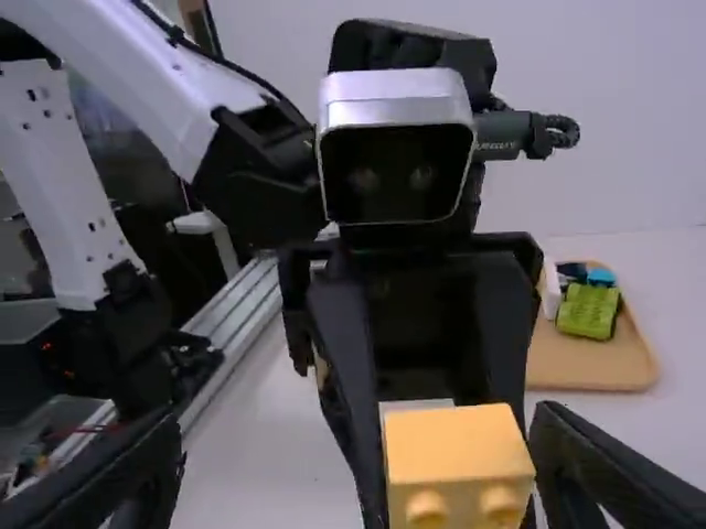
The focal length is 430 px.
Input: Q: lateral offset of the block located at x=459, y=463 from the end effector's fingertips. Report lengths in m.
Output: Right by 0.022m.
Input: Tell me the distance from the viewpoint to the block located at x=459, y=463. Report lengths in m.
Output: Approximately 0.092m.
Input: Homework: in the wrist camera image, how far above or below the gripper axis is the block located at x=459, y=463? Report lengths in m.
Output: Down by 0.005m.
